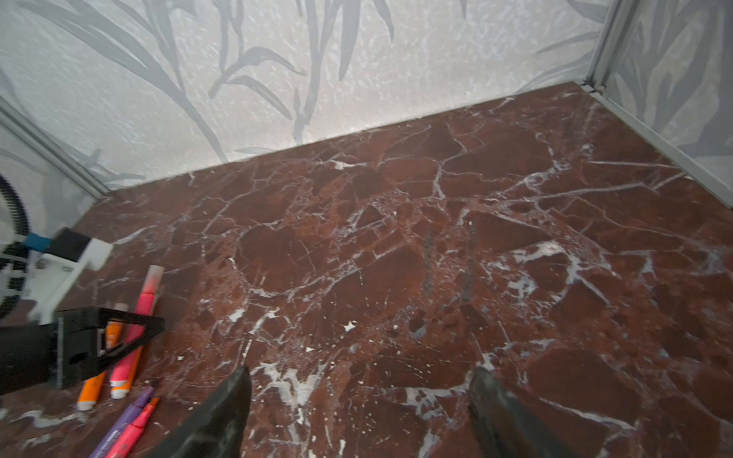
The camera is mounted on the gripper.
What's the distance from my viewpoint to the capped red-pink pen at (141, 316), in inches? 12.4 inches
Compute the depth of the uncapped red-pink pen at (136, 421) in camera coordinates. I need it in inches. 10.7 inches
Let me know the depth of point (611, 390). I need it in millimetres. 203 millimetres
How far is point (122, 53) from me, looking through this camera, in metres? 0.493 metres
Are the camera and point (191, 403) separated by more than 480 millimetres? no
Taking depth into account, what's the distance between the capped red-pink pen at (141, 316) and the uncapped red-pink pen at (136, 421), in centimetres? 10.5 centimetres
